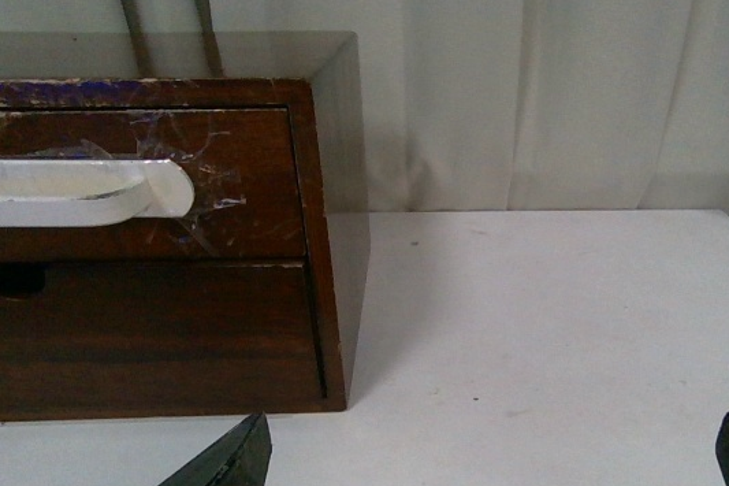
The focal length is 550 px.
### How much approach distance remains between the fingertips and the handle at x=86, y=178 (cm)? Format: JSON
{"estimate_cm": 19}

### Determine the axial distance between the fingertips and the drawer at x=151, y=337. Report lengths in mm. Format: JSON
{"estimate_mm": 191}

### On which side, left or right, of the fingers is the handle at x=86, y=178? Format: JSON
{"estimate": "left"}

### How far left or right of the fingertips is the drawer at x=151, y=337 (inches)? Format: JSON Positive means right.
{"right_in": -7}

